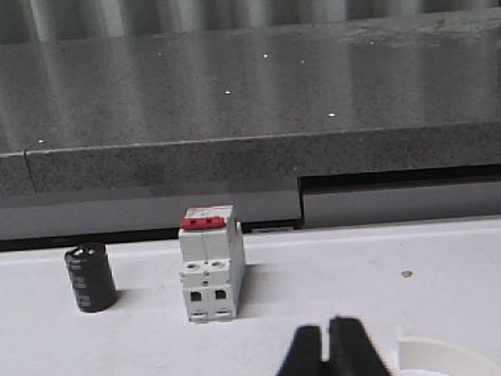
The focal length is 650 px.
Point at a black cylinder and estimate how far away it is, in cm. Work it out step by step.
Location: (87, 263)
Edge pixels: (82, 245), (100, 309)
Size in the image = √((100 - 82)² + (309 - 245)²) = 66 px
Actual size ≈ 5.1 cm
Depth = focal length · actual size / size in the image = 650 · 5.1 / 66 = 50.2 cm
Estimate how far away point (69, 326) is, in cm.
48.4
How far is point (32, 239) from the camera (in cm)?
60.1
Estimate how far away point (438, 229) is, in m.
0.580
